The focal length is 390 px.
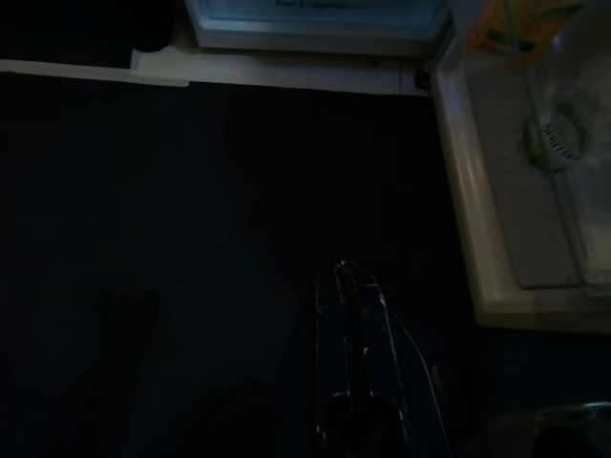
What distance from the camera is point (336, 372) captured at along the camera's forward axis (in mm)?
70

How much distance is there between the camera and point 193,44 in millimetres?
737

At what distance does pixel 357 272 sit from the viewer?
0.092 m

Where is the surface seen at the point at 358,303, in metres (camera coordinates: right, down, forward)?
(0.010, 0.017, 0.083)

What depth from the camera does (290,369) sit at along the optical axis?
7.5 cm

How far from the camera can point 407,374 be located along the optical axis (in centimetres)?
7.2

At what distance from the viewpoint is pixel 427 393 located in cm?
6.9

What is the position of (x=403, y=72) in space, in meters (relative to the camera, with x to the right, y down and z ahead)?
(0.186, -0.308, 0.777)

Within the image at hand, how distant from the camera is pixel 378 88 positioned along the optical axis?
0.757 m

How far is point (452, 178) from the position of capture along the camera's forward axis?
633 mm

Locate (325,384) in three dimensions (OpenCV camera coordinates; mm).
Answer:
(3, 28, 68)

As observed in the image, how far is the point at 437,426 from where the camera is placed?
63 millimetres
